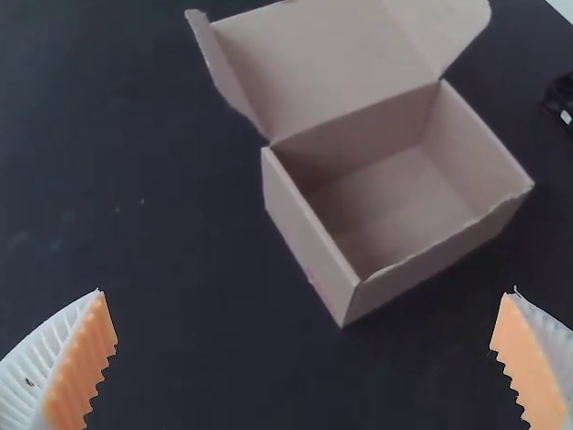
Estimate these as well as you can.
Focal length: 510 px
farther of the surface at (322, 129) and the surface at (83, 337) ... the surface at (322, 129)
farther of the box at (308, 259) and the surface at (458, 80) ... the surface at (458, 80)
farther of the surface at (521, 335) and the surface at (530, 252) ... the surface at (530, 252)
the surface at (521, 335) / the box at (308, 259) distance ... 28.8cm
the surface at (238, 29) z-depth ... 40.2cm
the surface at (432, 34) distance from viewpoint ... 39.8cm
